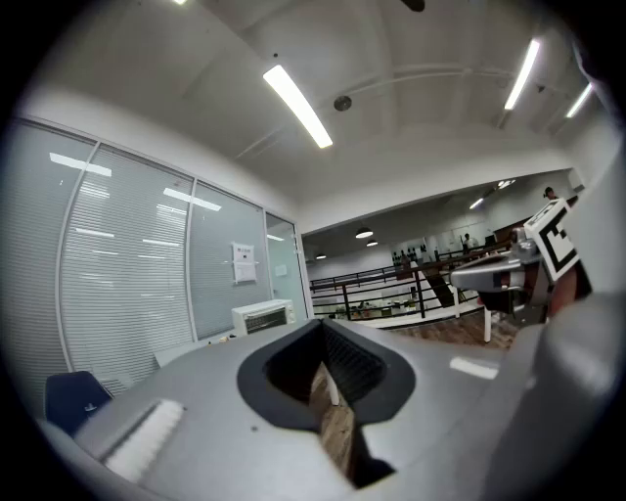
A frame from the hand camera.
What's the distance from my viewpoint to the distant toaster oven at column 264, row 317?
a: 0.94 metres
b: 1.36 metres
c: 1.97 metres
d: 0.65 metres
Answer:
a: 0.94 metres
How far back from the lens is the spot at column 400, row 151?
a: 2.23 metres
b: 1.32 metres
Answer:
a: 2.23 metres
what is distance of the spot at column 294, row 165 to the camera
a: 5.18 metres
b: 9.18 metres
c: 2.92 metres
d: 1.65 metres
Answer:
c: 2.92 metres
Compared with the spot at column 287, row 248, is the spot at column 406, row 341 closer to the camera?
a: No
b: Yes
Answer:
b: Yes
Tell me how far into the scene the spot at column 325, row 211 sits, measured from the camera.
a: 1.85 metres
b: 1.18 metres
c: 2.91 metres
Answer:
c: 2.91 metres
